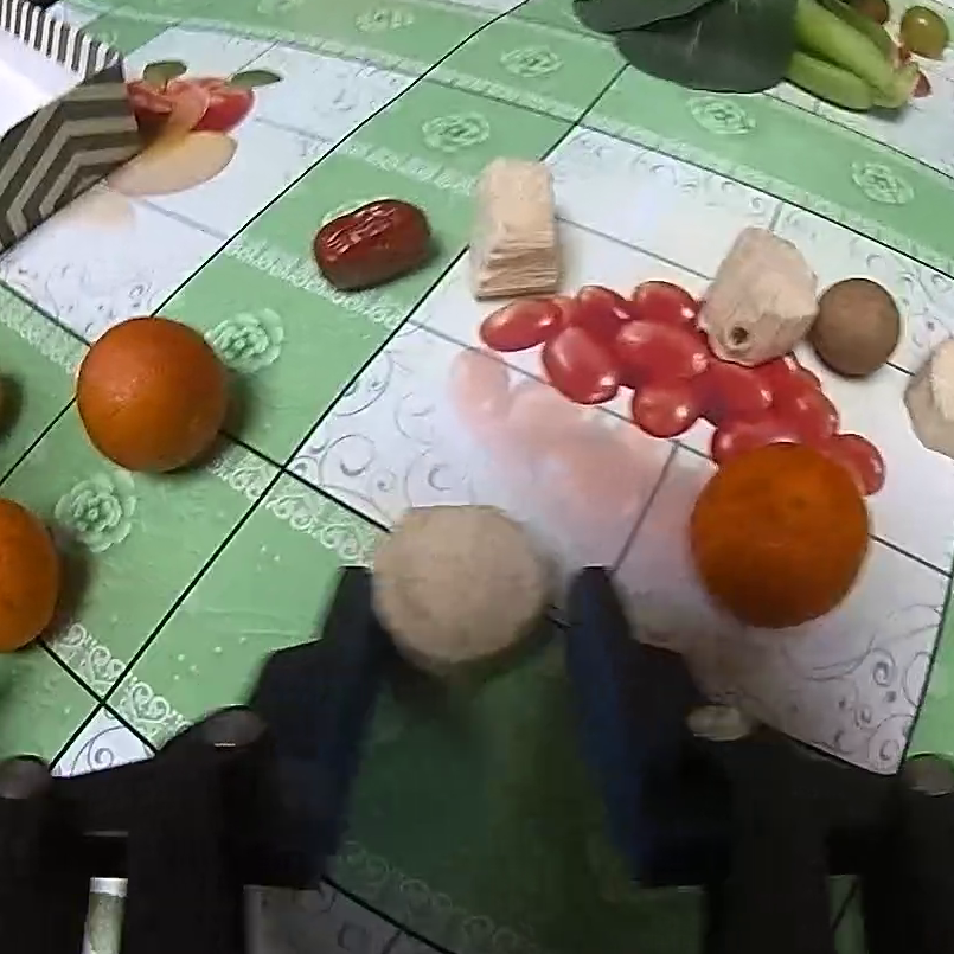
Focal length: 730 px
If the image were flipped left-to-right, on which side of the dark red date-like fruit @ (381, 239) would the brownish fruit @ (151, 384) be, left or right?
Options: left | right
right
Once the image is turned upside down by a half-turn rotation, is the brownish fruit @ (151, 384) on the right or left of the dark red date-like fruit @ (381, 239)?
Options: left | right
right
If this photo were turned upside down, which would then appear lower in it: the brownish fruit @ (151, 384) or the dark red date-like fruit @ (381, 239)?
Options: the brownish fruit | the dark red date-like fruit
the dark red date-like fruit
